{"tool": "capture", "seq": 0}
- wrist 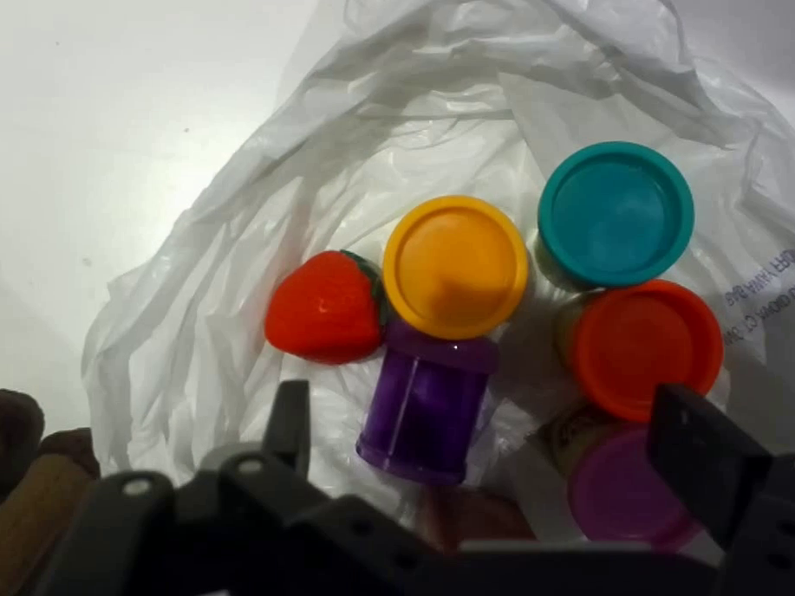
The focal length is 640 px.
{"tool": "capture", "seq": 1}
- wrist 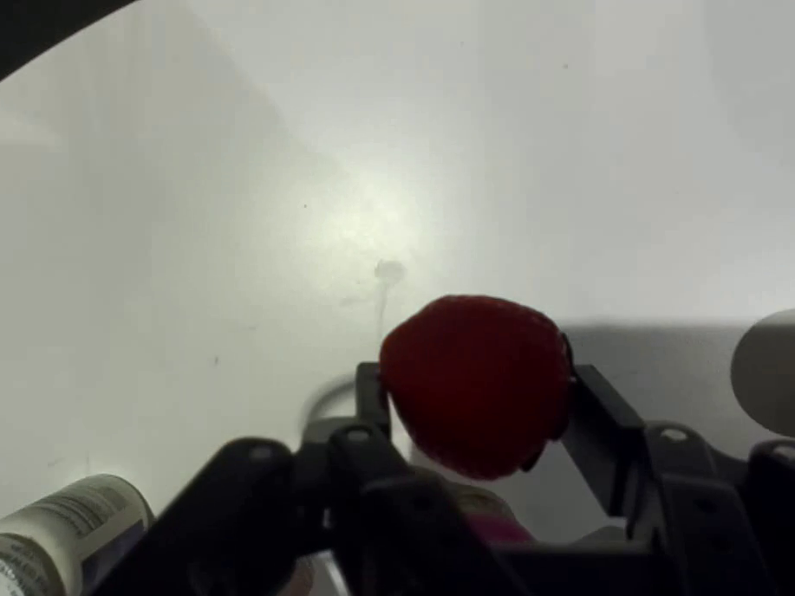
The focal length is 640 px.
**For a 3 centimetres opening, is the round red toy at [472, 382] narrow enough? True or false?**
False

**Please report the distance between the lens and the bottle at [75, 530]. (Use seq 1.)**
25.1 centimetres

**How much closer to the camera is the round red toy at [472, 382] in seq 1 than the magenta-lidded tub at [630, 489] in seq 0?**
8.7 centimetres

